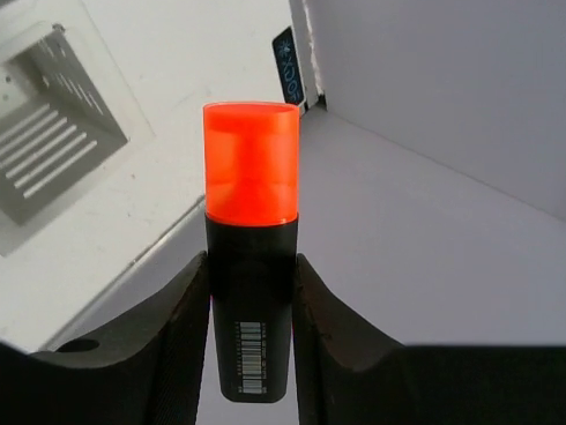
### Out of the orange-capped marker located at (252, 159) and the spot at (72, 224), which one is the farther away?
The spot at (72, 224) is farther.

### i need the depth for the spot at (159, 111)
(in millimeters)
427 millimeters, roughly.

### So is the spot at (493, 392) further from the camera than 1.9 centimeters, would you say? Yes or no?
yes

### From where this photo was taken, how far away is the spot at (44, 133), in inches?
It's 10.9 inches away.

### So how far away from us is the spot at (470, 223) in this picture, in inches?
Roughly 20.3 inches from the viewpoint.

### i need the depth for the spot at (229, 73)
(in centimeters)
About 47.1 centimeters.

